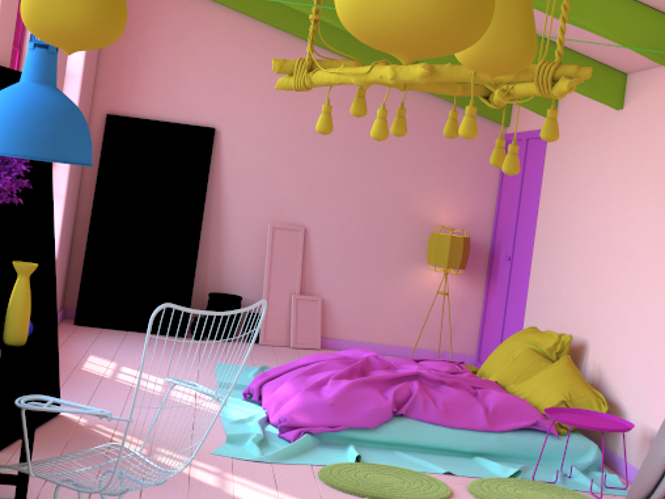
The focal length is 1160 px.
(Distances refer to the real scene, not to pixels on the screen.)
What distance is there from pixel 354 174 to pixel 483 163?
1.44 meters

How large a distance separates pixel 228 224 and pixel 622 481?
5709 millimetres

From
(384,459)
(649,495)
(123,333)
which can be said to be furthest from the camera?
(123,333)

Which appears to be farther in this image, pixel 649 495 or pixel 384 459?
pixel 384 459

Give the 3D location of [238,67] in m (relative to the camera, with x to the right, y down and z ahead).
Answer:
(-1.01, -1.96, 12.39)

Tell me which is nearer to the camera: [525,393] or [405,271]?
[525,393]

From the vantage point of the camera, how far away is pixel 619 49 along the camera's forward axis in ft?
27.4

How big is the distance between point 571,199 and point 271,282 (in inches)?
143

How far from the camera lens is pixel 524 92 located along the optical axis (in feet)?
20.5

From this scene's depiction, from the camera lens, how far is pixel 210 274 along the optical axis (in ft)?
41.0

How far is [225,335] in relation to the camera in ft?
40.0

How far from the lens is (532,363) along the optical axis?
913 cm

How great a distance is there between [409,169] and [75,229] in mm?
3627

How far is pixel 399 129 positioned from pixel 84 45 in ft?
19.2

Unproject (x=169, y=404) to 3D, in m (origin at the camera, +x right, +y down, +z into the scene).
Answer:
(-1.20, 1.13, 8.68)

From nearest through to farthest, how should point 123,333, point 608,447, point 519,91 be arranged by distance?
point 519,91 → point 608,447 → point 123,333

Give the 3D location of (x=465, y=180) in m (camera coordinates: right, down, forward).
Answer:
(1.46, -0.76, 12.72)

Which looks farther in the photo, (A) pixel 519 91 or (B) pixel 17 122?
(A) pixel 519 91

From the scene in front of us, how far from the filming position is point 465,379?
8.86 m

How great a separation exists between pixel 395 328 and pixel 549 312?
2680 mm

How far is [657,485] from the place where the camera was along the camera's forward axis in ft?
23.7

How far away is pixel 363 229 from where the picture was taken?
12.6 meters

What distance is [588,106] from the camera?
391 inches
